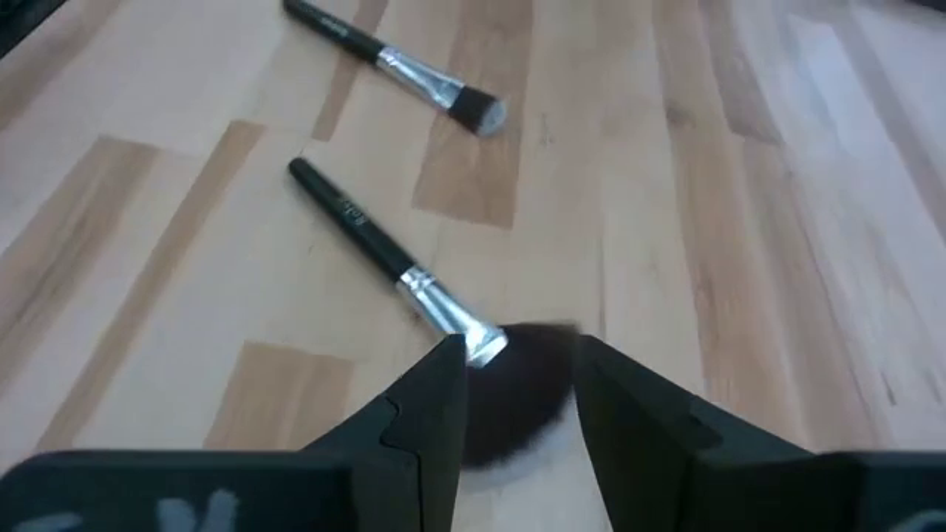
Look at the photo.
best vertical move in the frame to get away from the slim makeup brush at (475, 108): down
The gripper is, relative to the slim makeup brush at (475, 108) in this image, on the right.
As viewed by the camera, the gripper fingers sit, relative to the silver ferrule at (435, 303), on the right.
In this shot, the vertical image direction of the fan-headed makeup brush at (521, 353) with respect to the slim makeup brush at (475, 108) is down.
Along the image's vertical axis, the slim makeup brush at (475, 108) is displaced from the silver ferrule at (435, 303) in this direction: up.
